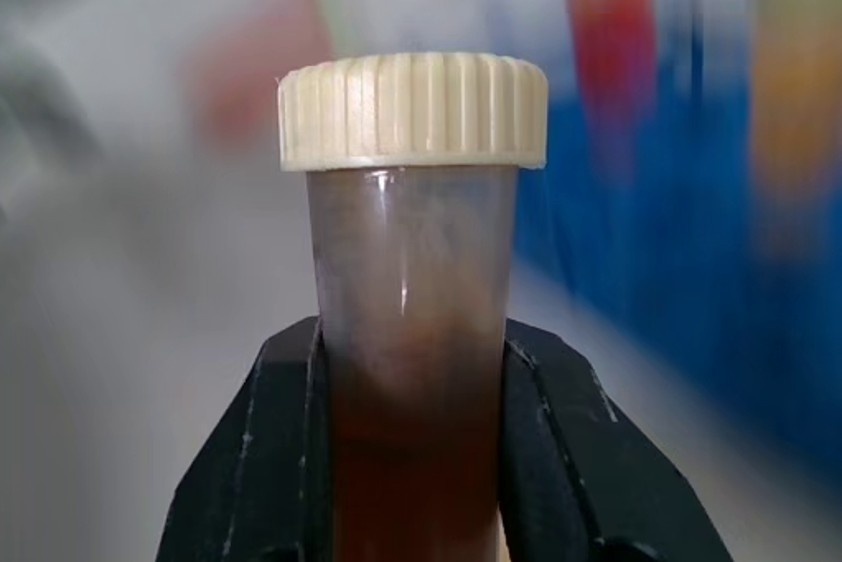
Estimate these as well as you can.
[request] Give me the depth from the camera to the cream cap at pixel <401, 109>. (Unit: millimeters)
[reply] 70 millimeters
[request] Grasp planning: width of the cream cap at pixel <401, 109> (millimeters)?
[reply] 12 millimeters
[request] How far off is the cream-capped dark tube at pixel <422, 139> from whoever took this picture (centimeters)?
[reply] 7.1 centimeters
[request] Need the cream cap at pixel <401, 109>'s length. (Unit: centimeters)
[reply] 3.2 centimeters
